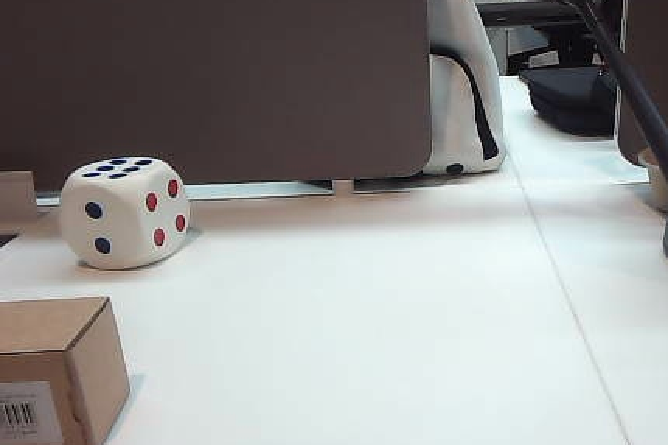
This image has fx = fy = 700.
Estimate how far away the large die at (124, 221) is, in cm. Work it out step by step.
True size ≈ 10.2 cm
Opposite edges: (124, 157), (124, 268)
Size in pixels = 268 − 157 = 111 px
Depth = focal length × true size / size in pixels = 700 × 10.2 / 111 = 64.3 cm
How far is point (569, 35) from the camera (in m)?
3.627
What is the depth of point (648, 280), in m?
0.567
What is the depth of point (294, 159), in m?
0.774
